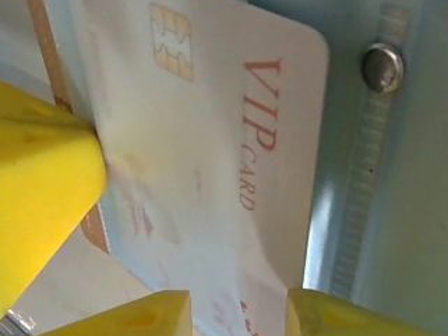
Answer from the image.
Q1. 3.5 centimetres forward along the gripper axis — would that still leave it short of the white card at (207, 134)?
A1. no

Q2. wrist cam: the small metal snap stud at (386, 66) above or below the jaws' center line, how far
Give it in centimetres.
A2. 4.6 centimetres up

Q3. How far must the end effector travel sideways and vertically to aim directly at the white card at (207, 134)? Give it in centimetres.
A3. 0.6 centimetres to the left / 2.7 centimetres up

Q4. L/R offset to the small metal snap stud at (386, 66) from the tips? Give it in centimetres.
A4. 1.9 centimetres to the right

